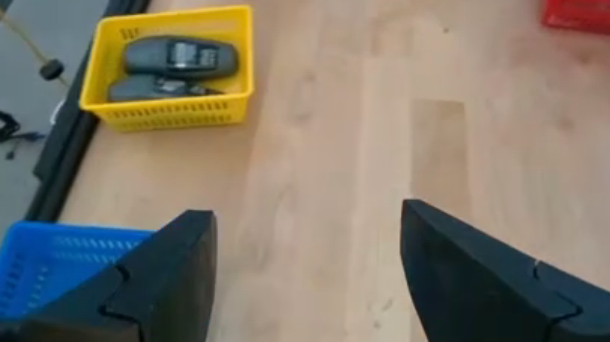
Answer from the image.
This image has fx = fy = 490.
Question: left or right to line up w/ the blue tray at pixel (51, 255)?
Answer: Left.

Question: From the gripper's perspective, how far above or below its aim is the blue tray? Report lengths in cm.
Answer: Down: 17.0 cm.

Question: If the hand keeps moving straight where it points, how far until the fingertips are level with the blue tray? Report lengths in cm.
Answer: Roughly 23.4 cm.

